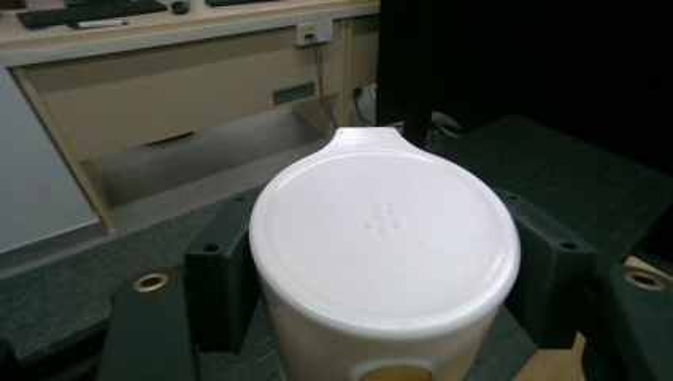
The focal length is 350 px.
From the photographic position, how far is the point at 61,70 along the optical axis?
1.126m

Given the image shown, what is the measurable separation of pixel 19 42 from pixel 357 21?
50.15 inches

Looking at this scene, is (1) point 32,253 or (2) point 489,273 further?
(1) point 32,253

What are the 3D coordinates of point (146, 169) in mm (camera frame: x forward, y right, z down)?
(1825, -1006, -118)

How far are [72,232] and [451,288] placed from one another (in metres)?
1.708

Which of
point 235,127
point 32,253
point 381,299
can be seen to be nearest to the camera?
point 381,299

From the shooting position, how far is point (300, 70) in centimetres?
163.9

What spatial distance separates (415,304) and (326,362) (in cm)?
2.2

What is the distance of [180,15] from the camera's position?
1345mm

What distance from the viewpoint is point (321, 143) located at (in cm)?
208.1

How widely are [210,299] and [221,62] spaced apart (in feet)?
4.945

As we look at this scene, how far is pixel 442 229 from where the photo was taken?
0.255 feet

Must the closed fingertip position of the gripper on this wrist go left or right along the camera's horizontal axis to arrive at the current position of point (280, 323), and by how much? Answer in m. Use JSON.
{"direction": "left", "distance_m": 0.021}

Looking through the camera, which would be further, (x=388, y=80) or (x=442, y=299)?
(x=388, y=80)

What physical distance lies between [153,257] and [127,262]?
0.095 m

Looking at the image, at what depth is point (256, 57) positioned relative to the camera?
147.9 cm

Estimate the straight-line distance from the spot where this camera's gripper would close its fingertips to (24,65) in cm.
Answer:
142.3

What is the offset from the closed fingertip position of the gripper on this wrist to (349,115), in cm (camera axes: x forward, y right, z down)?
(204.5, 7.6, -48.3)

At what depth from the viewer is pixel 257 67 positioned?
1.510 metres

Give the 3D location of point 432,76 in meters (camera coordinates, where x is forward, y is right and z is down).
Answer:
(1.520, 0.424, -0.504)

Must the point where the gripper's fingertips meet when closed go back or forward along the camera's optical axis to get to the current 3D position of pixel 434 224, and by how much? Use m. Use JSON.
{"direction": "back", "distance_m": 0.035}

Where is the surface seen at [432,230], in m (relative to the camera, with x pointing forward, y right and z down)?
(0.077, 0.022, 0.009)

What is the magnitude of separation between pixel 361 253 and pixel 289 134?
84.20 inches

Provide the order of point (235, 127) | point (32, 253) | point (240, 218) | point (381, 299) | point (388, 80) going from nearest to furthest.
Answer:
point (381, 299) → point (240, 218) → point (32, 253) → point (388, 80) → point (235, 127)

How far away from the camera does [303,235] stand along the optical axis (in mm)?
76

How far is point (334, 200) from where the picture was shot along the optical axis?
3.33 inches
